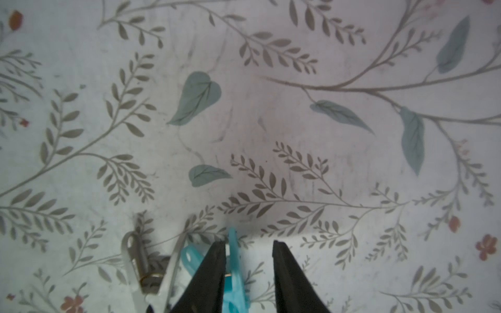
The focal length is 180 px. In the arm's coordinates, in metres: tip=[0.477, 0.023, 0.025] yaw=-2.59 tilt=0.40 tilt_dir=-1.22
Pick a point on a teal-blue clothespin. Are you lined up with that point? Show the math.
Teal-blue clothespin: at (235, 300)
Where the gripper would land: (248, 242)
Gap right in the image: about -0.007 m
Gap up in the image: about -0.025 m
Image right, in the arm's axes = (cos(yaw), sin(yaw)) = (cos(-2.59), sin(-2.59)) = (-0.852, -0.524)
Image up, in the arm's axes = (-sin(yaw), cos(yaw)) = (0.524, -0.852)
Move = gap right * image right + gap up * image up = -0.007 * (-0.852, -0.524) + (-0.025) * (0.524, -0.852) = (-0.007, 0.025) m
Goal = tip + move = (0.477, 0.023) + (-0.007, 0.025) = (0.470, 0.048) m
Length of the move = sqrt((-0.007)^2 + 0.025^2) = 0.026 m
Lined up (within 0.02 m)? 0.026 >= 0.02, so no
